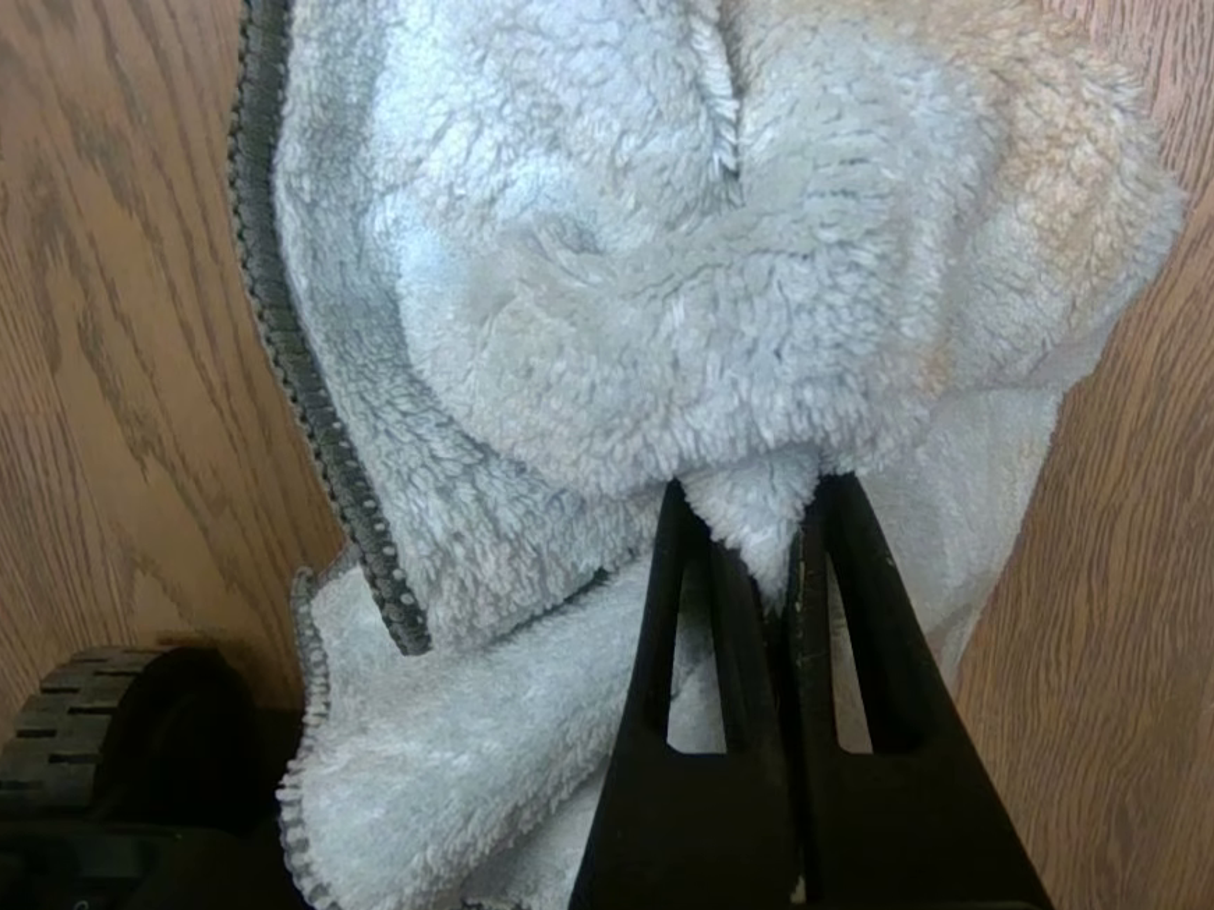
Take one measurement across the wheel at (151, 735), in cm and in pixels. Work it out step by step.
Real size: about 12.2 cm
Opposite edges: (16, 727), (259, 742)
Size in the image = sqrt((259 - 16)^2 + (742 - 727)^2) = 243 px
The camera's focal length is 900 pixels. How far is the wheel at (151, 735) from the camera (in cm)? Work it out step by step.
Depth = focal length * real size / size in the image = 900 * 12.2 / 243 = 45.2 cm
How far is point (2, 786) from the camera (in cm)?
42.0
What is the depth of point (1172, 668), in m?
0.493
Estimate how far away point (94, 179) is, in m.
0.419
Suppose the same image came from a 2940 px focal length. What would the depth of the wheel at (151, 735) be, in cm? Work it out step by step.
Depth = focal length * real size / size in the image = 2940 * 12.2 / 243 = 147.6 cm
